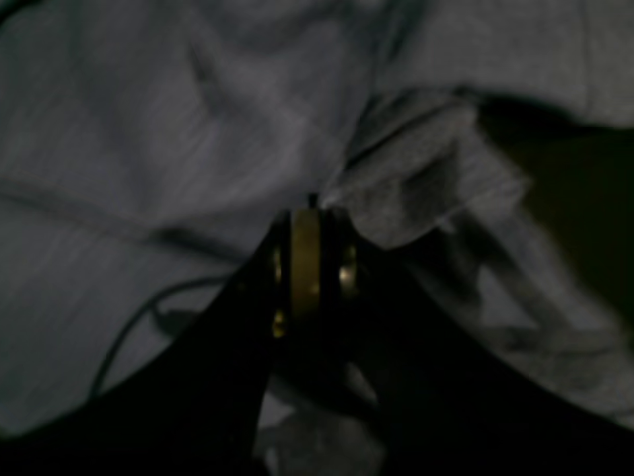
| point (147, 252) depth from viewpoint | 14.8 cm |
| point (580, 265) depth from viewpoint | 15.6 cm |
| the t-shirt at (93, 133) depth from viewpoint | 15.9 cm |
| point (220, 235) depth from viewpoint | 14.6 cm |
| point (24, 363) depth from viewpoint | 16.0 cm |
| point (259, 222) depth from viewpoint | 14.6 cm |
